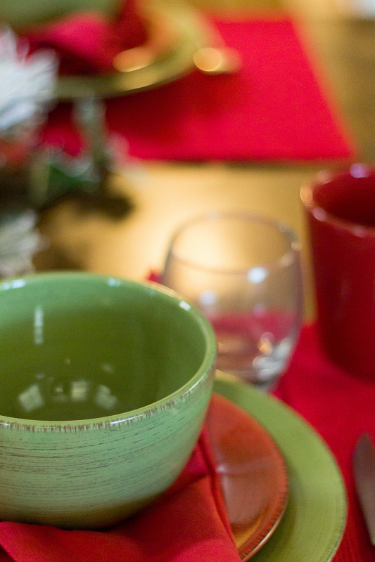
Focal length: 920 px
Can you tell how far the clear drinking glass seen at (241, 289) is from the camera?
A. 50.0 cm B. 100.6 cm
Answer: A
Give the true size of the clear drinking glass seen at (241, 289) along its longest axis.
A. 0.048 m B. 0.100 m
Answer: B
